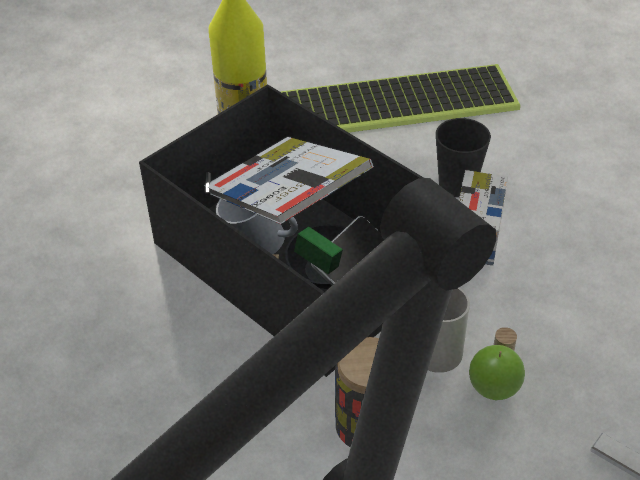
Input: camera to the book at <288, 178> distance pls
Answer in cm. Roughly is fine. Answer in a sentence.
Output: Judging by eye, the book at <288, 178> is 140 centimeters from the camera.
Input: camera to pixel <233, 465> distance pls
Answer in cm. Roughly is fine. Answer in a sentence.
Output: Judging by eye, pixel <233, 465> is 129 centimeters from the camera.
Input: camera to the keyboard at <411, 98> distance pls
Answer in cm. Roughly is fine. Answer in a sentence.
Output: Judging by eye, the keyboard at <411, 98> is 180 centimeters from the camera.
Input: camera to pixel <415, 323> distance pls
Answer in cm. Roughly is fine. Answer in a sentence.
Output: Judging by eye, pixel <415, 323> is 85 centimeters from the camera.
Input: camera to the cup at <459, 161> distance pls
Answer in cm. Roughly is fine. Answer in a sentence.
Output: Judging by eye, the cup at <459, 161> is 157 centimeters from the camera.
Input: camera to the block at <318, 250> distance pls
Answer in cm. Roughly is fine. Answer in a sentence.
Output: Judging by eye, the block at <318, 250> is 137 centimeters from the camera.
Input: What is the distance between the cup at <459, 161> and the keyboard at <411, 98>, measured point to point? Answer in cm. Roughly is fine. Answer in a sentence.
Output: distance from the cup at <459, 161> to the keyboard at <411, 98> is roughly 27 centimeters
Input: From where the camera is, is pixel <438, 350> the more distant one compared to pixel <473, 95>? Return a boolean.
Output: False
